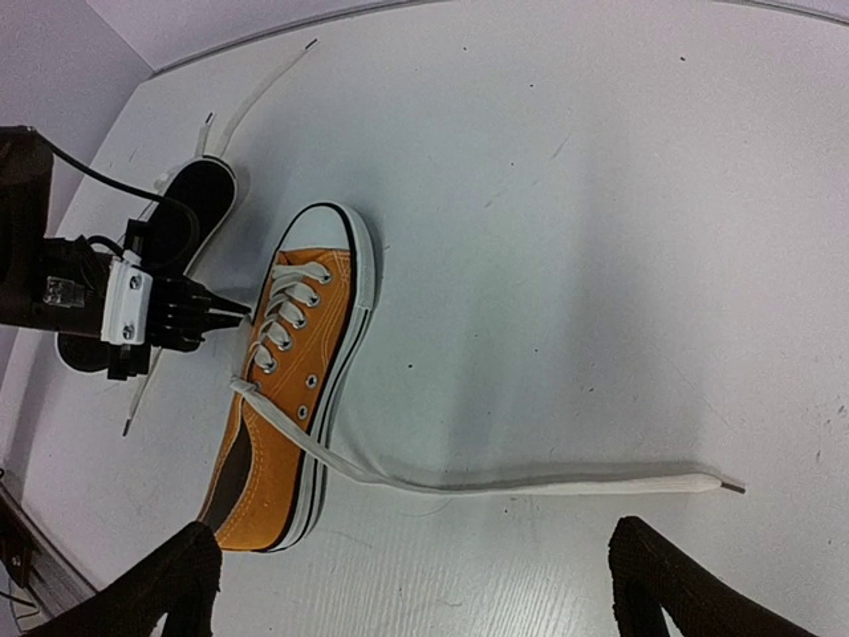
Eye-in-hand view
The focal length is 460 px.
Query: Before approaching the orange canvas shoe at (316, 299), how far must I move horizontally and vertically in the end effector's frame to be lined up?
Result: Go 0.064 meters to the left and 0.027 meters down.
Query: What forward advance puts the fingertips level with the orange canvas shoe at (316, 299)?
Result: The orange canvas shoe at (316, 299): 0.197 meters.
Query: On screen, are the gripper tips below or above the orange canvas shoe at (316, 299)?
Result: In the image, the gripper tips are below the orange canvas shoe at (316, 299).
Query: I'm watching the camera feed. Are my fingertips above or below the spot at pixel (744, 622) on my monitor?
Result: The fingertips appear above the spot at pixel (744, 622) in the image.
